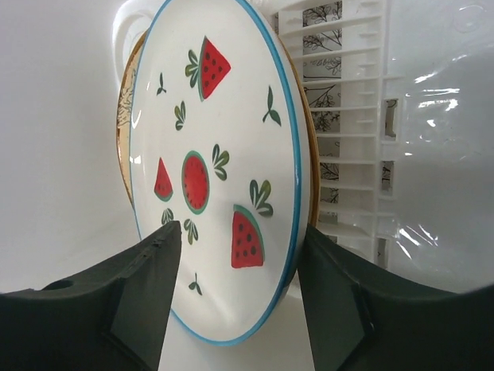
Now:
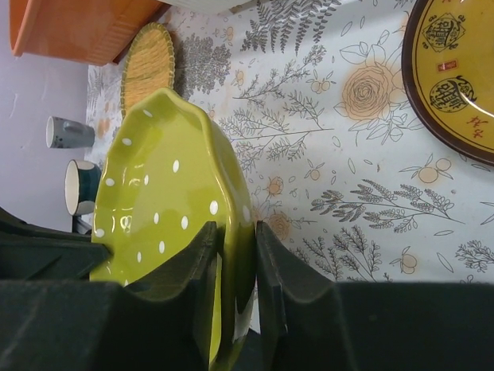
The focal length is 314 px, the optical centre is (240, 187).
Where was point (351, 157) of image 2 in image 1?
out of view
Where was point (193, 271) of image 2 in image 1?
on the gripper
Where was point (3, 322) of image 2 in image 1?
on the gripper
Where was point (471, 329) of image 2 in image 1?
on the gripper
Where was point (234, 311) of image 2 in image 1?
moved
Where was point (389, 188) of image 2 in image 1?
out of view
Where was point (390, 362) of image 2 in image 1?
on the gripper
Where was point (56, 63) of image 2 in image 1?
out of view
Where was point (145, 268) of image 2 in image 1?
out of view
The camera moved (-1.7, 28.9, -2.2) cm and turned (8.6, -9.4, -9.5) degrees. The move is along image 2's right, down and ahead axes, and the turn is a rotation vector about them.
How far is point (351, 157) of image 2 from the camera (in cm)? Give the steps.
Match in image 1: out of view, so can't triangulate
Depth ≈ 24.7 cm
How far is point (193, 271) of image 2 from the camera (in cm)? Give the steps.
Match in image 1: it moves with the camera, so can't triangulate
Depth ≈ 8.6 cm
